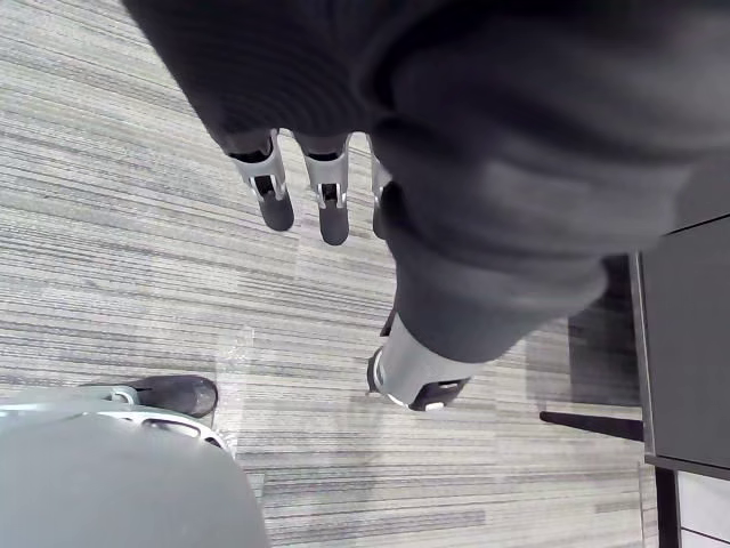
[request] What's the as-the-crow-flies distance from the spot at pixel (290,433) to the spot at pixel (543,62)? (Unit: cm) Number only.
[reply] 62.8
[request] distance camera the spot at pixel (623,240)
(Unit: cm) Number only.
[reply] 6.5
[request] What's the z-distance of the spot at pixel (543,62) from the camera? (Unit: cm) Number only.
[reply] 4.5
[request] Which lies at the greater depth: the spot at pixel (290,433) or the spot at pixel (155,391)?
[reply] spot at pixel (290,433)
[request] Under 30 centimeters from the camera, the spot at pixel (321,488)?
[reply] no
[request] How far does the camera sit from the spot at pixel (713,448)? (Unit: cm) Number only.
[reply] 49.7
